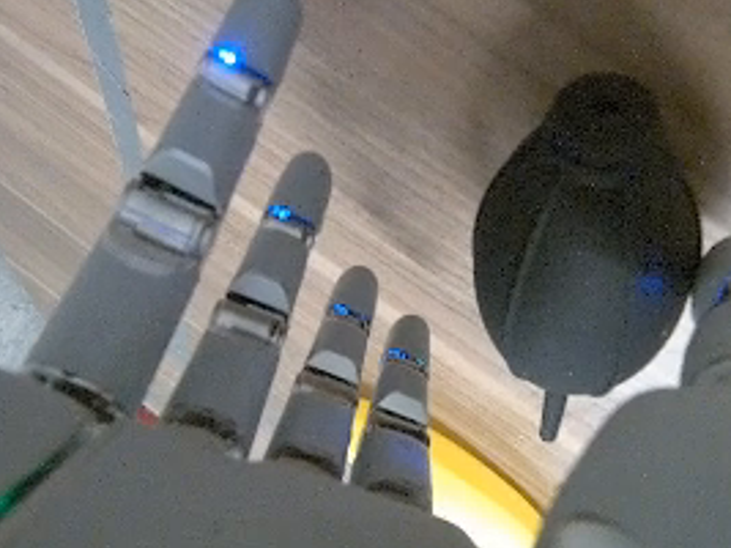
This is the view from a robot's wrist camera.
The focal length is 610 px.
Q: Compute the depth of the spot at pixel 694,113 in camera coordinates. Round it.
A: approximately 5 inches
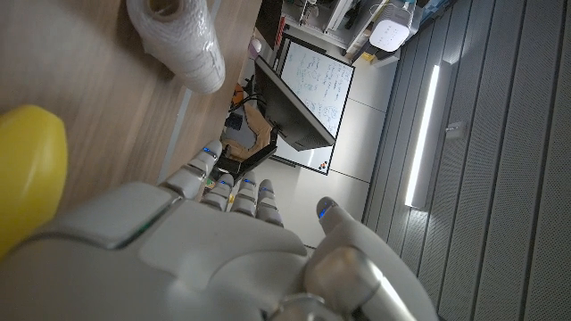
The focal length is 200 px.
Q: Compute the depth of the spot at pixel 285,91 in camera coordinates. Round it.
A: approximately 26 inches
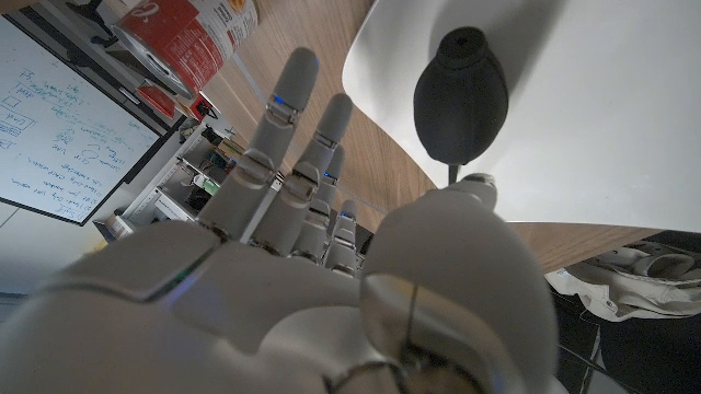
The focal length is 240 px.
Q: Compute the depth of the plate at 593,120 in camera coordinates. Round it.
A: approximately 5 inches
